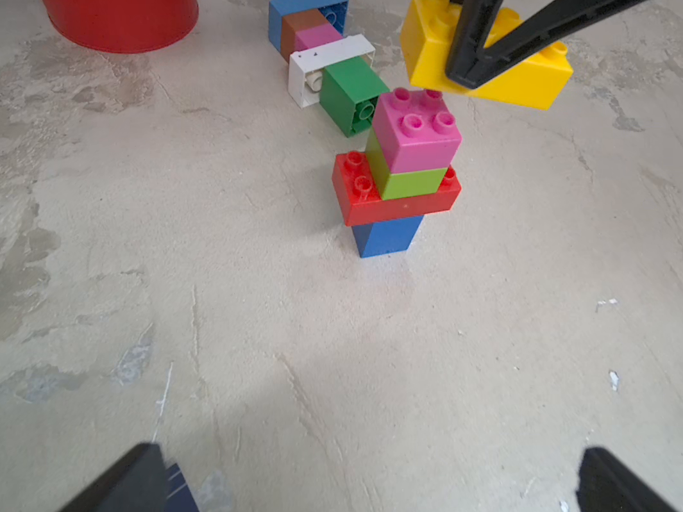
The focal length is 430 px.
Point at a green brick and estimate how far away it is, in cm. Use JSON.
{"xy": [351, 89], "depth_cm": 29.0}
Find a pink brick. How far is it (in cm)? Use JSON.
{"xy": [415, 124], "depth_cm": 18.4}
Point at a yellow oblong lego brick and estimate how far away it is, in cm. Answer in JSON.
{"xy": [531, 84], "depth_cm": 17.1}
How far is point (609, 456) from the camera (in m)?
0.088
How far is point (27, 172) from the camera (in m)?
0.246
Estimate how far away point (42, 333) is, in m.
0.206
